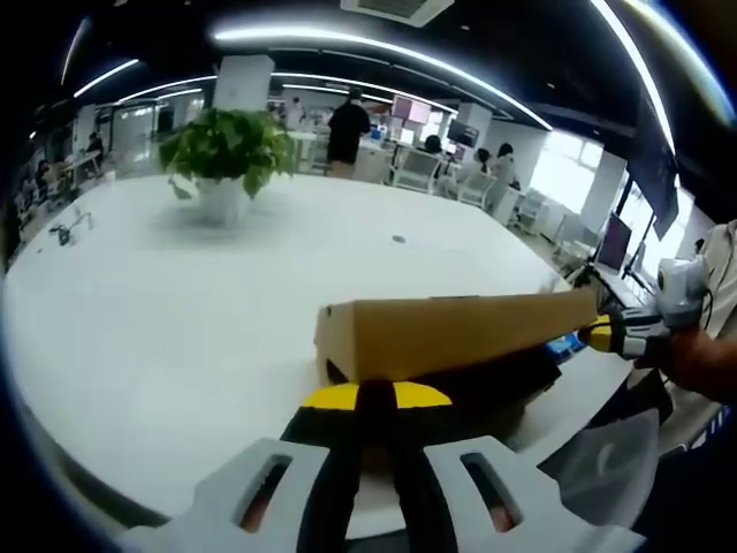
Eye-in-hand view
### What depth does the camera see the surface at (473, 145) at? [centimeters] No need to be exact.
Approx. 331 cm

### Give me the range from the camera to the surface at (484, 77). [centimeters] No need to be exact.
Approx. 319 cm

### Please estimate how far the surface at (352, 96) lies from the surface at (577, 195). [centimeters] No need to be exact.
Approx. 434 cm

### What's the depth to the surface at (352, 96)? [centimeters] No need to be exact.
Approx. 227 cm

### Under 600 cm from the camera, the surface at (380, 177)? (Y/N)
Y

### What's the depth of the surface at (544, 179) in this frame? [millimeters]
Approx. 3989 mm

